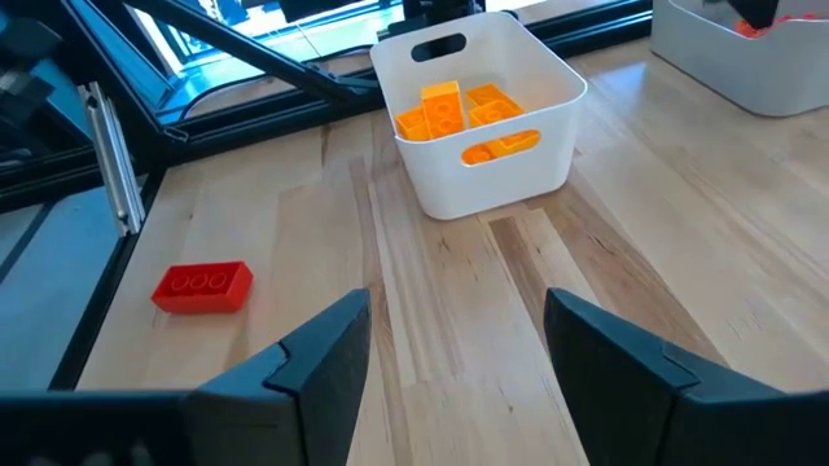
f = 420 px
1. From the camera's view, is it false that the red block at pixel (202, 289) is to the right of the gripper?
yes
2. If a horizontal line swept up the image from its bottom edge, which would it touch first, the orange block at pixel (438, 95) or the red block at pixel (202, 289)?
the red block
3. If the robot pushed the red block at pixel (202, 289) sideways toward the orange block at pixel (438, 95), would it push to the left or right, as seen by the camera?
right
